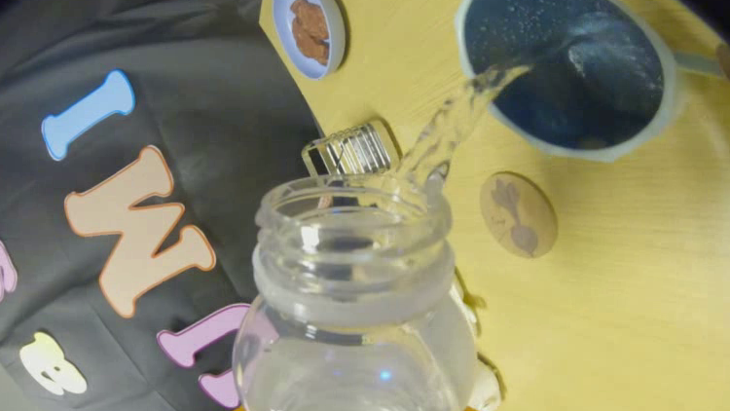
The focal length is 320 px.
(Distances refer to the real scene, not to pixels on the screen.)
the spot at (x=623, y=228) to the spot at (x=105, y=168) straight line	0.873 m
lens-to-spot at (x=129, y=113) distance	0.574 m
less depth (the spot at (x=623, y=228) vs the spot at (x=268, y=398))	the spot at (x=268, y=398)
direct distance the spot at (x=519, y=403)–the spot at (x=353, y=347)	0.520 m
distance between the spot at (x=465, y=232) and the spot at (x=268, y=398)	0.340 m
